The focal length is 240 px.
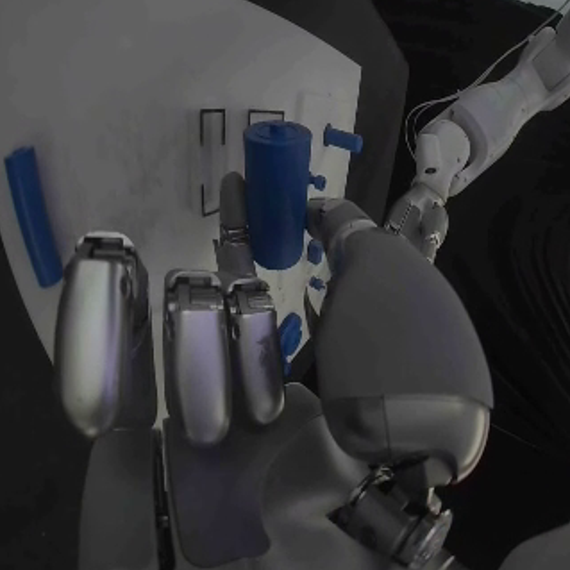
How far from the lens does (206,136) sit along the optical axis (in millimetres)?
140

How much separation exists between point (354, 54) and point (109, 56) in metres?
0.31

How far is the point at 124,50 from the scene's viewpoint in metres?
0.08

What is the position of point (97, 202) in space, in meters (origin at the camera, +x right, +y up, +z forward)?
(-0.100, 0.032, 0.102)

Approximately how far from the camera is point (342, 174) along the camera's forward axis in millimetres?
330

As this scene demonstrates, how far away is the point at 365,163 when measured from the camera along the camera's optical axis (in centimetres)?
40.5

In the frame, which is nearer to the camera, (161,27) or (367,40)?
(161,27)

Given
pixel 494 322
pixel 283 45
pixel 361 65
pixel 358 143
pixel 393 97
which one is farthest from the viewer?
pixel 494 322

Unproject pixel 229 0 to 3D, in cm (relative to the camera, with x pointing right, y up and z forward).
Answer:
(-3.8, 15.0, 11.2)

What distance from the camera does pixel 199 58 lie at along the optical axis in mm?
115

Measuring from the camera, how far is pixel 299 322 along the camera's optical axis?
35.5cm

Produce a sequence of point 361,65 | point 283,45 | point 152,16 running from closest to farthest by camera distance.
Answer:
1. point 152,16
2. point 283,45
3. point 361,65

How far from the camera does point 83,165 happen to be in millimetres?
89

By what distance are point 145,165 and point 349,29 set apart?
0.29m

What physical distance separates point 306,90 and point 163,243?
0.18 meters

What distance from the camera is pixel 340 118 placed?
0.27 m

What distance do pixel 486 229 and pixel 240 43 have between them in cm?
92.7

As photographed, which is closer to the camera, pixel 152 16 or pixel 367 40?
pixel 152 16

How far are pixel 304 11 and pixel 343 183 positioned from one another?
8.31 inches

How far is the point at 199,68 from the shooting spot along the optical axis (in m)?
0.12

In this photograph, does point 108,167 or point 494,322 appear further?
point 494,322

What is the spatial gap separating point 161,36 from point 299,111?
14.4 centimetres

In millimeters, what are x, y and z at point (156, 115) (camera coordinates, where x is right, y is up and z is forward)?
(-74, 75, 111)
